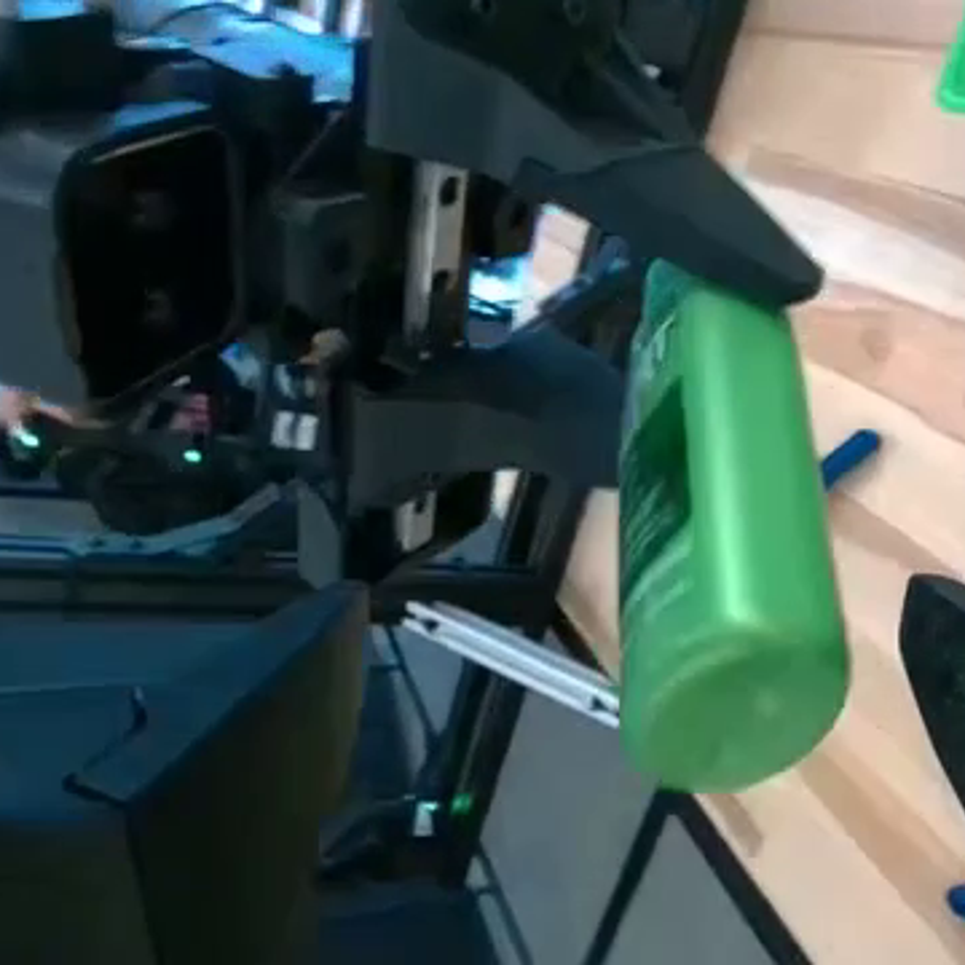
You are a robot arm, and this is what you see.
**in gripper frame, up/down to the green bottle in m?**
0.010 up

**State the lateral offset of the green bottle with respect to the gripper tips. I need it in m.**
0.007 to the right

